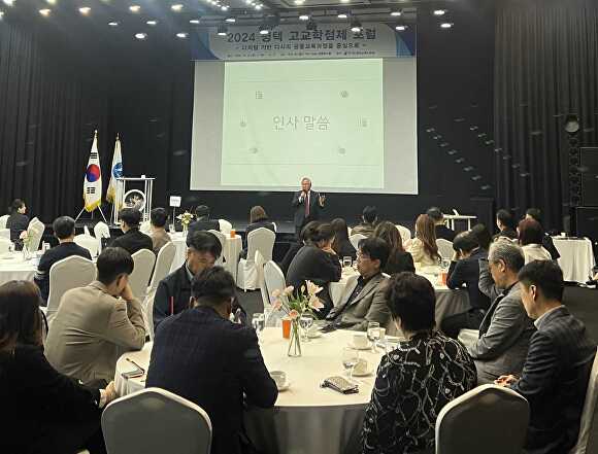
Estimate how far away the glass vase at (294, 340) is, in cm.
255.5
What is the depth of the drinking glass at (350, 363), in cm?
232.4
